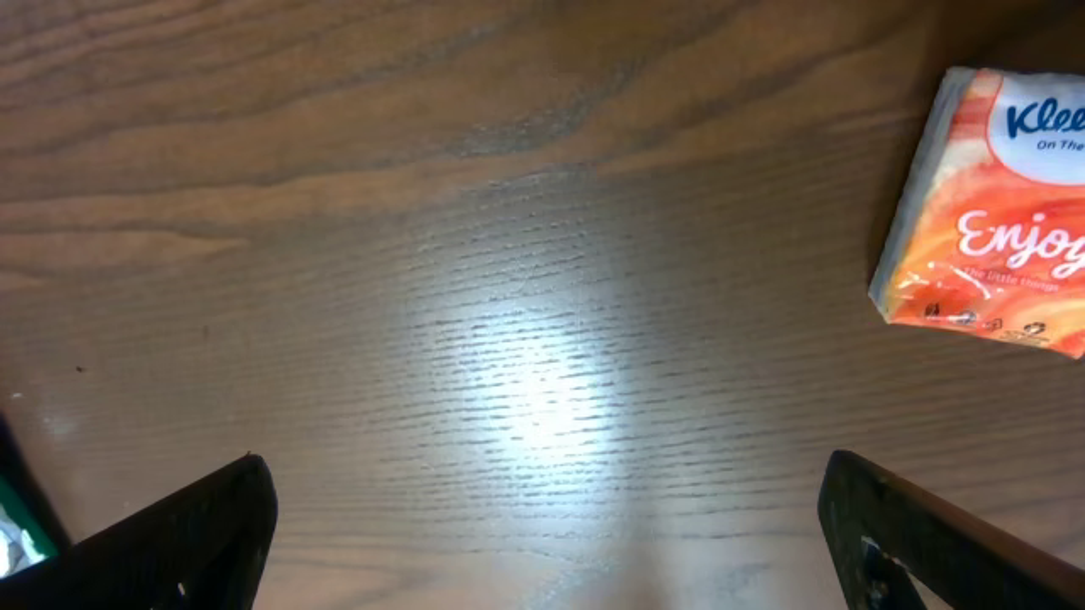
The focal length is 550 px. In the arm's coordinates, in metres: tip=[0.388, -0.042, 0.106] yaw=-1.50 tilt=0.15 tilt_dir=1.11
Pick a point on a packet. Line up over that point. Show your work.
Packet: pixel (980, 268)
Going straight down, the gripper lands at: (581, 289)
Gap right in the picture ≈ 0.109 m
Gap up in the picture ≈ 0.024 m
Picture right, in the arm's axes = (cos(yaw), sin(yaw)) = (cos(-1.50), sin(-1.50)) = (0.071, -0.997)
Picture up, in the arm's axes = (-sin(yaw), cos(yaw)) = (0.997, 0.071)
Move = gap right · picture right + gap up · picture up = 0.109 · (0.071, -0.997) + 0.024 · (0.997, 0.071) = (0.032, -0.107) m
Goal = tip + move = (0.388, -0.042) + (0.032, -0.107) = (0.420, -0.149) m
Length of the move = √(0.032² + (-0.107)²) = 0.112 m
Lined up already (within 0.02 m)? 0.112 ≥ 0.02, so no
